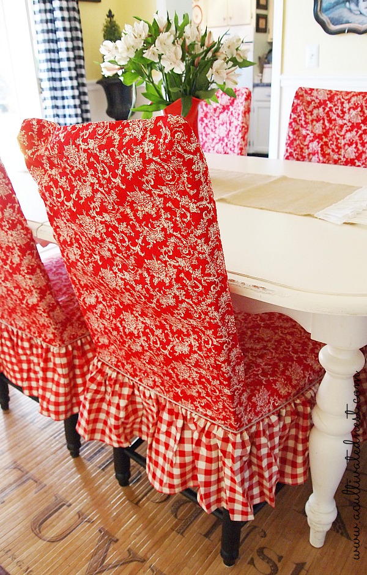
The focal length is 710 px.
(1) How far back from the lens is the flower bouquet in m? Roughly is fine. Tell me briefly.
Solution: Roughly 2.1 m from the viewpoint.
(2) In the real world, how wide is the red vase in m? Roughly is fine. Answer in a sentence.
Solution: It measures about 0.1 m.
(3) How long is the flower bouquet physically in m? Roughly is fine. Tell me briefly.
Solution: Around 0.5 m long.
